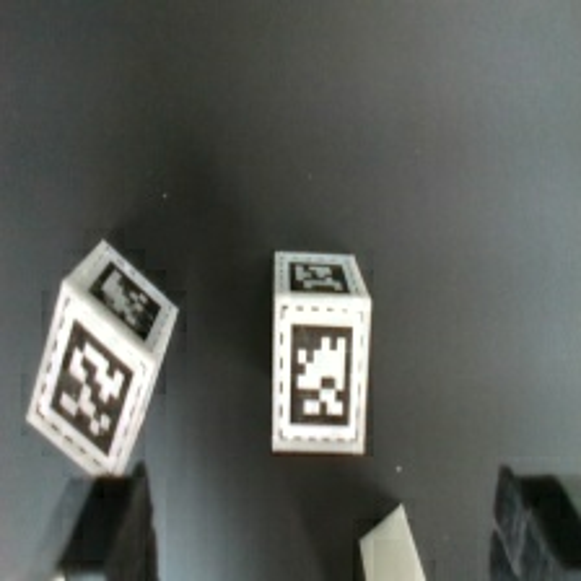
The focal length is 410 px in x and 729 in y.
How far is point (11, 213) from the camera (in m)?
0.149
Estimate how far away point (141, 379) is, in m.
0.130
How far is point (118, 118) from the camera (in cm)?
14.5
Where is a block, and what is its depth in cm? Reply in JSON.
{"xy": [322, 325], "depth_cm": 12.9}
